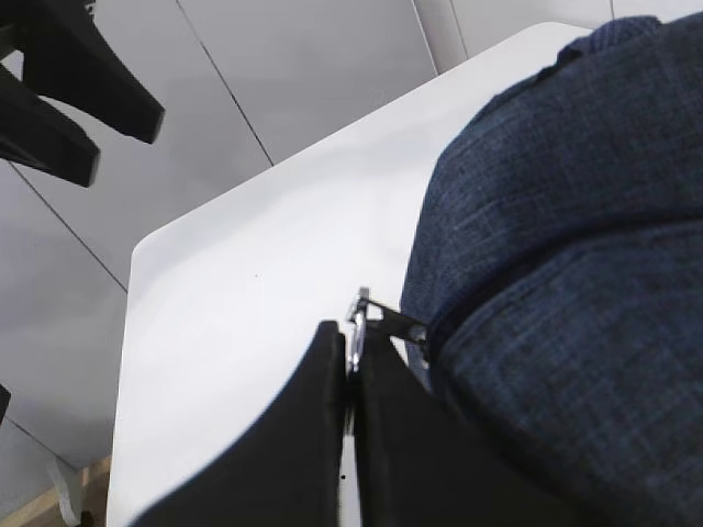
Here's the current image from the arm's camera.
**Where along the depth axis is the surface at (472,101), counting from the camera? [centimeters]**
62.8 centimeters.

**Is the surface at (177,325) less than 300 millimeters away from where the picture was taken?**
No.

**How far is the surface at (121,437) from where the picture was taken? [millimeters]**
422 millimeters.

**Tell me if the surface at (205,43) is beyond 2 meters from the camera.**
No.

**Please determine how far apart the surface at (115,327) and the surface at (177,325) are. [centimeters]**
65.0 centimeters.

